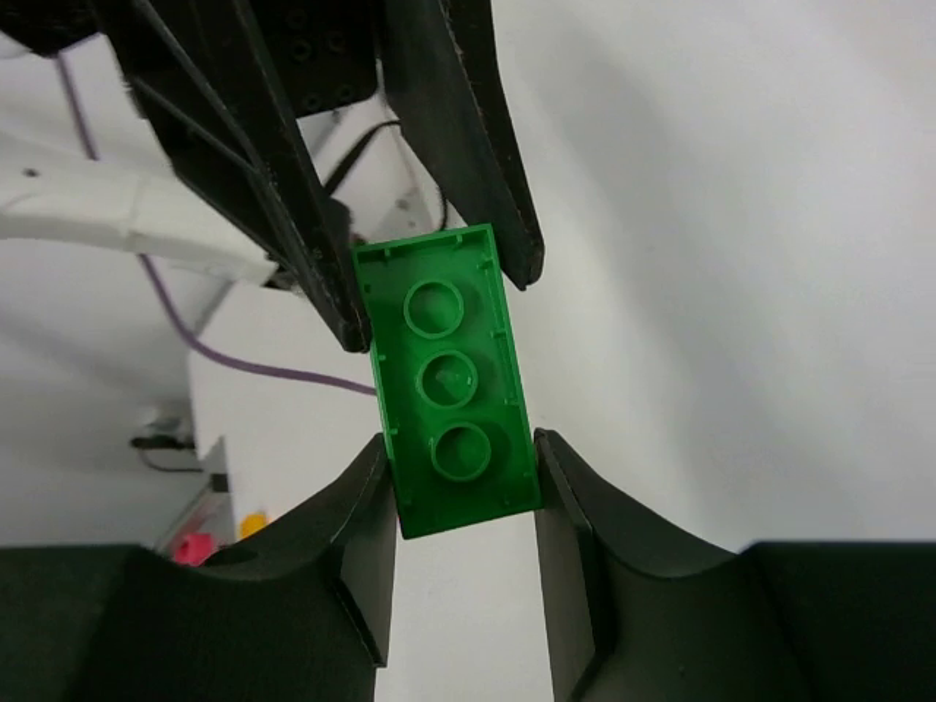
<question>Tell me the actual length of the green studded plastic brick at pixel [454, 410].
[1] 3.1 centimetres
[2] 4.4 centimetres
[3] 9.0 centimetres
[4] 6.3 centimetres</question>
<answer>4</answer>
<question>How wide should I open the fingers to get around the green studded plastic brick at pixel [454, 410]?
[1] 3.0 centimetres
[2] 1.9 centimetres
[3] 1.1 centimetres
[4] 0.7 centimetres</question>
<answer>1</answer>
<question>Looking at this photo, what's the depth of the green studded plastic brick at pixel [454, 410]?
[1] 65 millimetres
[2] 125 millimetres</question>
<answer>2</answer>
